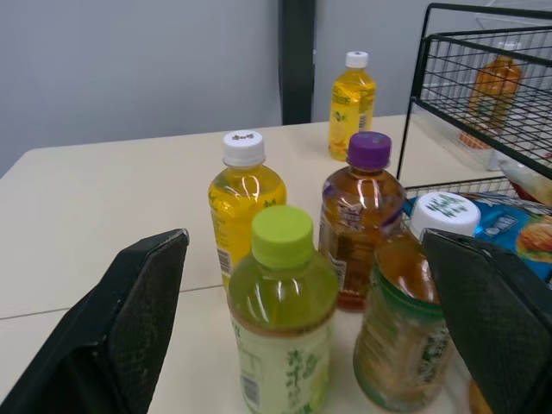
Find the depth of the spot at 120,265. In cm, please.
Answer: 7.2
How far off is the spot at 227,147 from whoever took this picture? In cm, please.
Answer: 23.3
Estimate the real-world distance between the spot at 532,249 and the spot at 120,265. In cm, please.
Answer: 26.6
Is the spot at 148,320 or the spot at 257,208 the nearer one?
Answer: spot at 148,320
